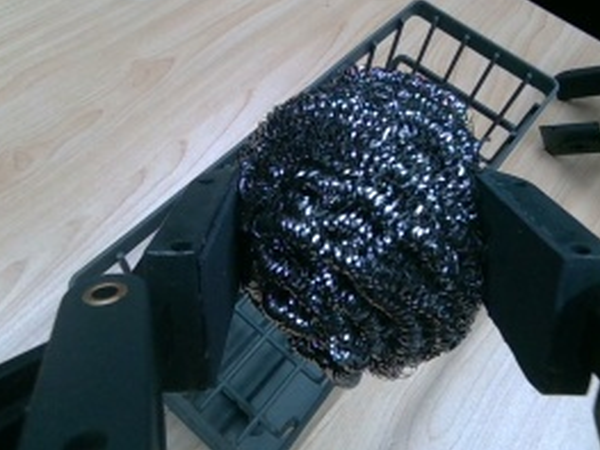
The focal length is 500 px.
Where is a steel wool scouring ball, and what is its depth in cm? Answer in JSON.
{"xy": [359, 156], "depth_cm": 8.8}
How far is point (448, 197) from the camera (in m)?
0.089
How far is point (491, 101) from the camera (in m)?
0.385
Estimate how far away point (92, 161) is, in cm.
30.9
